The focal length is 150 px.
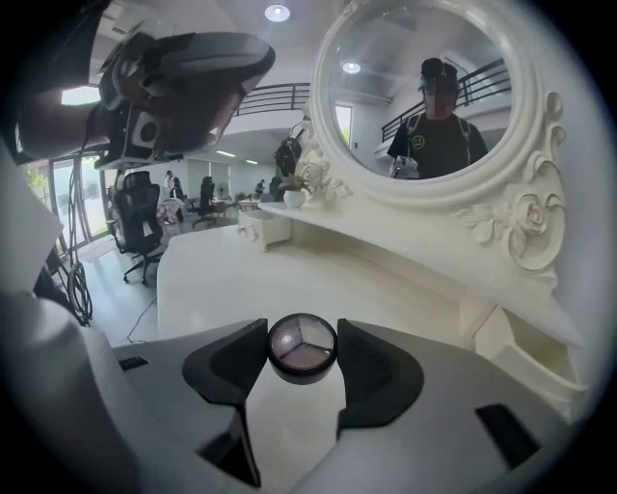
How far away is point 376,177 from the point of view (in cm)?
28.4

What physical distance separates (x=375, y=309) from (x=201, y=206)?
3.883 m

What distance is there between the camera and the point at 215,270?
253mm

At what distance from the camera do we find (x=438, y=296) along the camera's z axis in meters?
0.206

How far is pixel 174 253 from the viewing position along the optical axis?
30.5 cm

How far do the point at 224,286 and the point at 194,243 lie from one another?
25.9cm

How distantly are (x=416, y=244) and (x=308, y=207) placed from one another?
29.8 centimetres

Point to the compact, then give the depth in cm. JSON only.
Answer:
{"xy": [304, 348], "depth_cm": 8.4}

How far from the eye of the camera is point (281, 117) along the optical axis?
274.5 centimetres

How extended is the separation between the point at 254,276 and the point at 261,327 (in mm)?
173

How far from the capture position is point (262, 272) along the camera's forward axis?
0.859 ft

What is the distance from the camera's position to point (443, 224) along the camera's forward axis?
20.9cm

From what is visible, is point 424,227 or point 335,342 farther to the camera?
point 424,227

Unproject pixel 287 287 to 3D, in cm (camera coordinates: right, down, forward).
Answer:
(-3.3, 6.4, 23.0)

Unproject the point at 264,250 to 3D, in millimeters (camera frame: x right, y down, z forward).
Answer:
(-103, 8, 337)

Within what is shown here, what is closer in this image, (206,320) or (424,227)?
(206,320)

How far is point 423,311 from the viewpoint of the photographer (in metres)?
0.179

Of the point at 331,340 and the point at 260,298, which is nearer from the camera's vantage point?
the point at 331,340
